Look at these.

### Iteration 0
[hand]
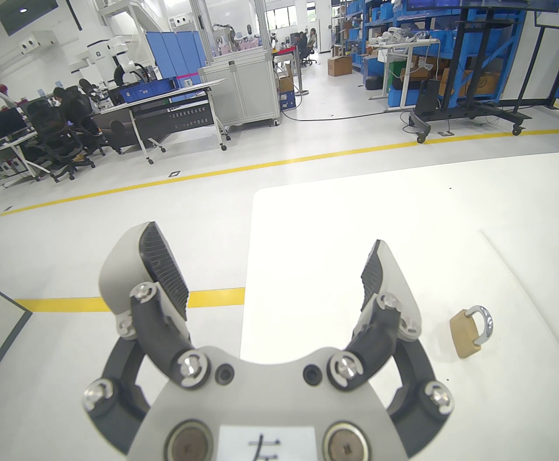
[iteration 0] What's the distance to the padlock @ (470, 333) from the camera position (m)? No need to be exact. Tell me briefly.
The padlock @ (470, 333) sits 0.2 m from the camera.

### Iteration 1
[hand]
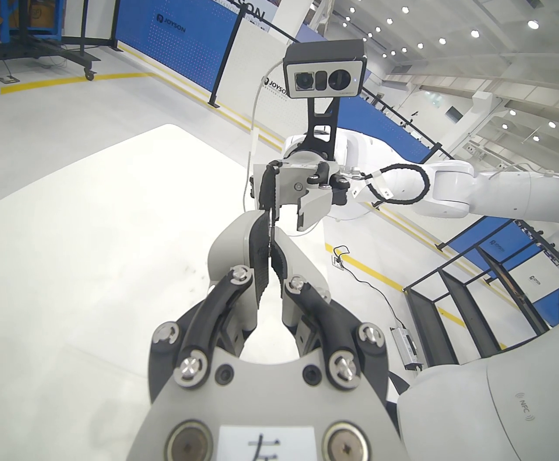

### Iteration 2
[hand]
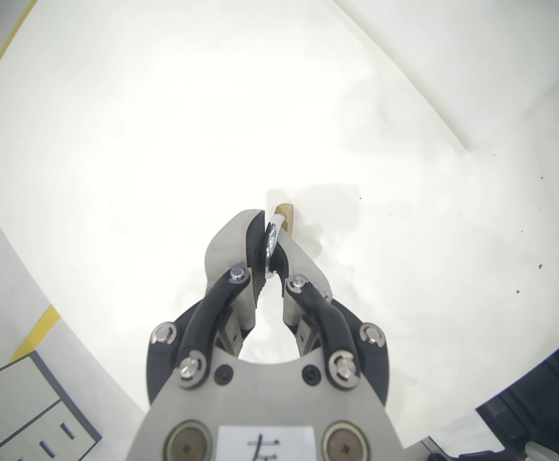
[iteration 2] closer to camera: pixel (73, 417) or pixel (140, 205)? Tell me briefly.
Pixel (73, 417) and pixel (140, 205) differ in depth, and the closer of them is pixel (140, 205).
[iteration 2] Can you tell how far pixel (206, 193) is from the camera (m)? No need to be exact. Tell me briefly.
The range from the camera to pixel (206, 193) is 0.2 m.

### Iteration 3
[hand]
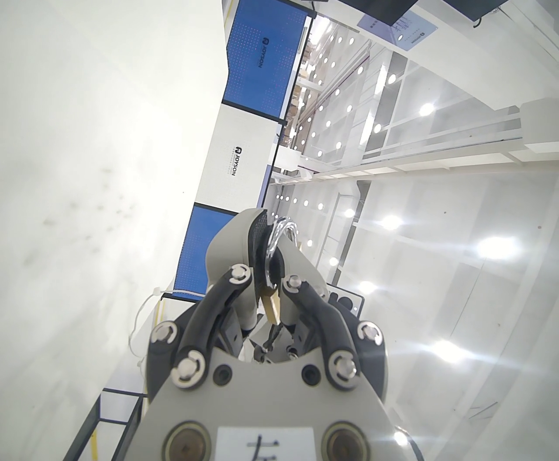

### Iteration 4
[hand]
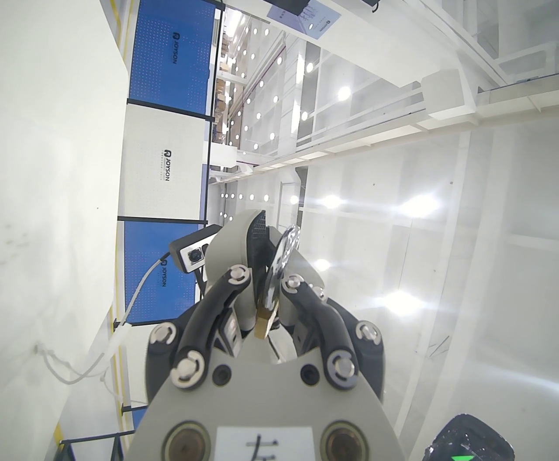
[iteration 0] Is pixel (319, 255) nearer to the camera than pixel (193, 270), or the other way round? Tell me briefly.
Of pixel (319, 255) and pixel (193, 270), the one nearer the lens is pixel (319, 255).
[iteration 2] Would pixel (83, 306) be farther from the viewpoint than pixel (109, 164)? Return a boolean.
true
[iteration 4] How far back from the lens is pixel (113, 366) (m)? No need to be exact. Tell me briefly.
From the lens, pixel (113, 366) is about 2.7 m away.
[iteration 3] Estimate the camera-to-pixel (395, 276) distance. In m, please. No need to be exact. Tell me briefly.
The z-distance from the camera to pixel (395, 276) is 7.7 m.
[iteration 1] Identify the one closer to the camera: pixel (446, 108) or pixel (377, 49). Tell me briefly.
Checking pixel (446, 108) against pixel (377, 49), the one with less depth is pixel (446, 108).
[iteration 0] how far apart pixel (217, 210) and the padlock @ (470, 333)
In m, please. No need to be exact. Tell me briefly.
As the crow flies, pixel (217, 210) to the padlock @ (470, 333) is 1.7 m.
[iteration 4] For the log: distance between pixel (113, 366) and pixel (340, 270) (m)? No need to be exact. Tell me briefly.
The actual distance between pixel (113, 366) and pixel (340, 270) is close to 7.9 m.
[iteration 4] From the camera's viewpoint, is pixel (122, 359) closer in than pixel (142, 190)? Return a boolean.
false
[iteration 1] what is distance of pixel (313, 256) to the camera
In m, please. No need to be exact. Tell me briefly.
The distance between the lens and pixel (313, 256) is 0.6 m.
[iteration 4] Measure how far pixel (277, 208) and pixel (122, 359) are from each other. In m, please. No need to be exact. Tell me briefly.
Between pixel (277, 208) and pixel (122, 359), the distance is 9.9 m.
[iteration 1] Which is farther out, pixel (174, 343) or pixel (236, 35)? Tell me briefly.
Of the pair pixel (174, 343) and pixel (236, 35), the one farther out is pixel (236, 35).
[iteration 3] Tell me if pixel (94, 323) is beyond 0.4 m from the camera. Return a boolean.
false
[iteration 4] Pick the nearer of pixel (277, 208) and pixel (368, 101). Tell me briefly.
Between pixel (277, 208) and pixel (368, 101), the lens is nearest to pixel (368, 101).
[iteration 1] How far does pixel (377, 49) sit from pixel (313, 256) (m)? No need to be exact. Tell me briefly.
distance from pixel (313, 256) to pixel (377, 49) is roughly 6.8 m
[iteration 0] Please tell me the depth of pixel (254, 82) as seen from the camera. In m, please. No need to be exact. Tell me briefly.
The camera is separated from pixel (254, 82) by 2.6 m.
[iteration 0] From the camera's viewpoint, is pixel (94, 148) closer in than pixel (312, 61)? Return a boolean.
true
